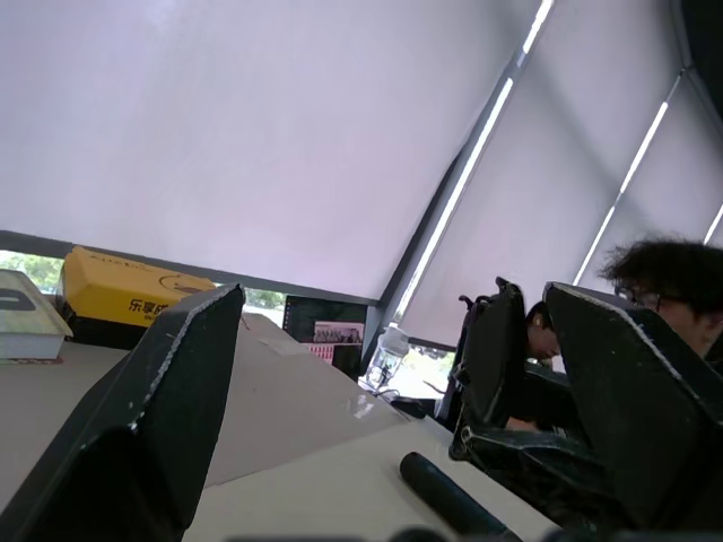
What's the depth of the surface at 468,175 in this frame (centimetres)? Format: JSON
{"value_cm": 143.9}
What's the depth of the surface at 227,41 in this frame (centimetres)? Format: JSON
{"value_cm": 81.7}
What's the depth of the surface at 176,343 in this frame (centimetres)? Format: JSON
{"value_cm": 6.8}
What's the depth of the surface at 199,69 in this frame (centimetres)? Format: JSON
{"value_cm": 80.6}
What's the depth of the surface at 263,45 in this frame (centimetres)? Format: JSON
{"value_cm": 86.8}
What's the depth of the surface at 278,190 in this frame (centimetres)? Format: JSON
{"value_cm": 104.4}
